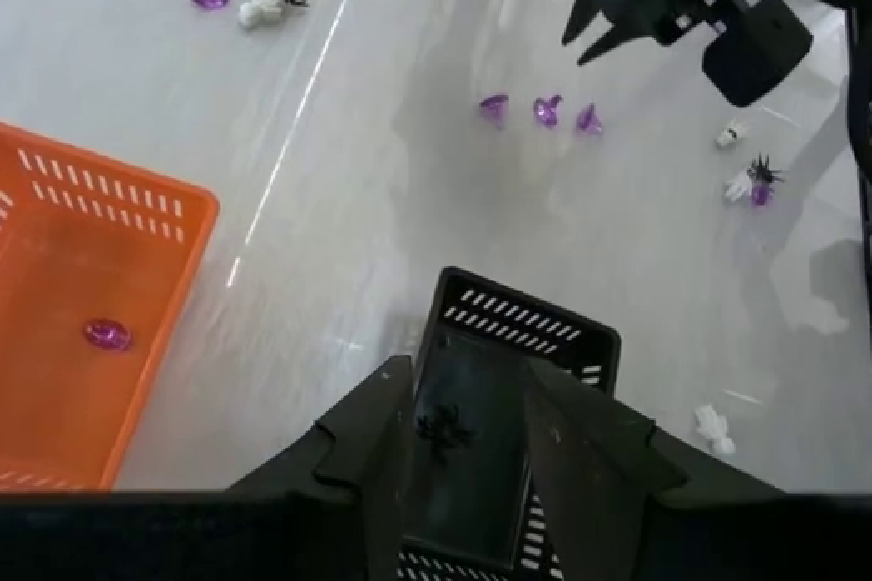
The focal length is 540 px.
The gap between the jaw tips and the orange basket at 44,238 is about 10.6 inches.
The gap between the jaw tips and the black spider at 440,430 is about 8.5 inches.
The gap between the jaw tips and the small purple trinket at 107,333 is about 9.3 inches.
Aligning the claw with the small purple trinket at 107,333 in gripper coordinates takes 6.7 inches left and 2.4 inches down.
